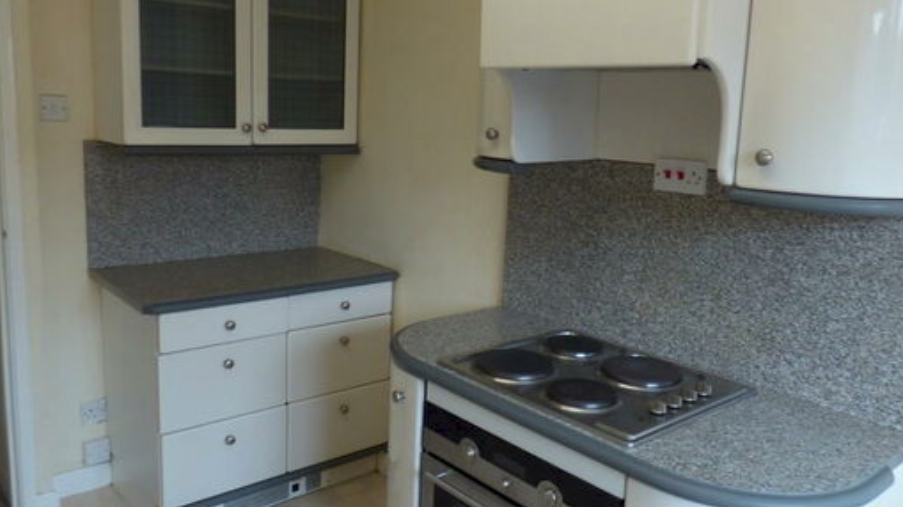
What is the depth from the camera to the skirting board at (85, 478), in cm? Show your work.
Edges: (53, 488), (111, 474)
True size parallel to the image plane ≈ 22.9 cm
Apparent size = √((111 − 53)² + (488 − 474)²) = 60 px
Focal length ≈ 720 px
Depth = focal length × true size ÷ apparent size = 720 × 22.9 ÷ 60 = 274.8 cm
